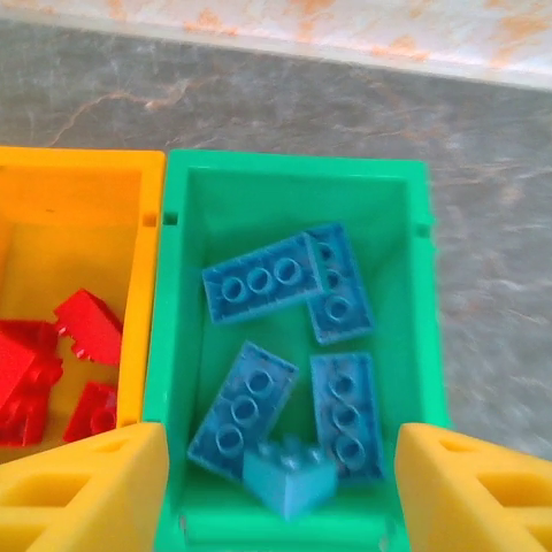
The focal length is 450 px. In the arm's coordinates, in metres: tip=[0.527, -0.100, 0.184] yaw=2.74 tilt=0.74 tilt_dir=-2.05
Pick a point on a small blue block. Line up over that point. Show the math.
Small blue block: pixel (286, 474)
Spot straight below the gripper: (265, 425)
Error right in the image ≈ 0.009 m
Error up in the image ≈ -0.020 m
Image right, in the arm's axes = (cos(yaw), sin(yaw)) = (cos(2.74), sin(2.74)) = (-0.920, 0.391)
Image up, in the arm's axes = (-sin(yaw), cos(yaw)) = (-0.391, -0.920)
Move = error right × image right + error up × image up = 0.009 × (-0.920, 0.391) + (-0.020) × (-0.391, -0.920) = (0.000, 0.022) m
New position = tip + move = (0.527, -0.100) + (0.000, 0.022) = (0.527, -0.078) m
Length of the move = √(0.000² + 0.022²) = 0.022 m
Lined up already (within 0.02 m)? 0.022 ≥ 0.02, so no
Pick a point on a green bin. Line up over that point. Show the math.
Green bin: pixel (292, 163)
Spot straight below the gripper: (265, 425)
Error right in the image ≈ 0.011 m
Error up in the image ≈ 0.115 m
Image right, in the arm's axes = (cos(yaw), sin(yaw)) = (cos(2.74), sin(2.74)) = (-0.920, 0.391)
Image up, in the arm's axes = (-sin(yaw), cos(yaw)) = (-0.391, -0.920)
Move = error right × image right + error up × image up = 0.011 × (-0.920, 0.391) + 0.115 × (-0.391, -0.920) = (-0.055, -0.101) m
New position = tip + move = (0.527, -0.100) + (-0.055, -0.101) = (0.472, -0.201) m
Length of the move = √((-0.055)² + (-0.101)²) = 0.115 m
Lined up already (within 0.02 m)? 0.115 ≥ 0.02, so no
